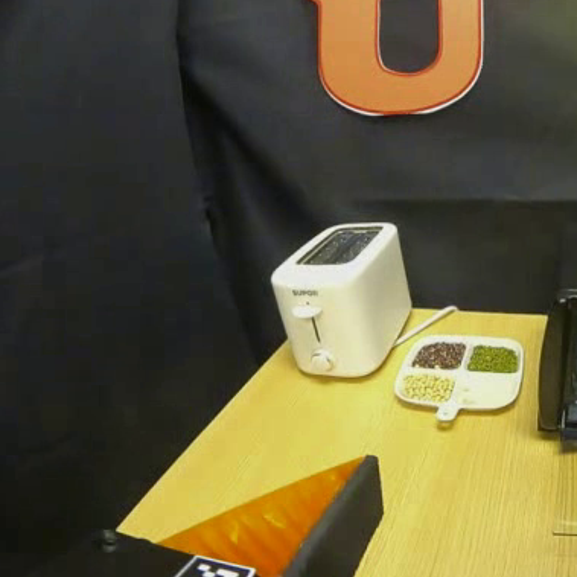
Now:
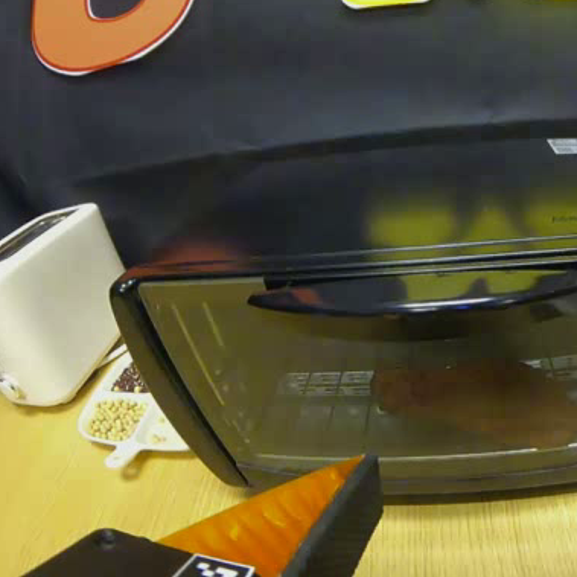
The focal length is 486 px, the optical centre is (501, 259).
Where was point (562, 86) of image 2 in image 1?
out of view
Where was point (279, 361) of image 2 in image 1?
out of view
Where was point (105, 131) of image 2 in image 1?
[388, 165]
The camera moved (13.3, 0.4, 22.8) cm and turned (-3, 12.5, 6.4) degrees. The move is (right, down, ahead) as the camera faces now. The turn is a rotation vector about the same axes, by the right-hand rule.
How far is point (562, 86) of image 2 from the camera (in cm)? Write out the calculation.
In image 1: out of view, so can't triangulate
Depth by eye ≈ 50.5 cm
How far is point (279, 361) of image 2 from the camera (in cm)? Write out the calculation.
In image 1: out of view, so can't triangulate
Depth by eye ≈ 19.6 cm
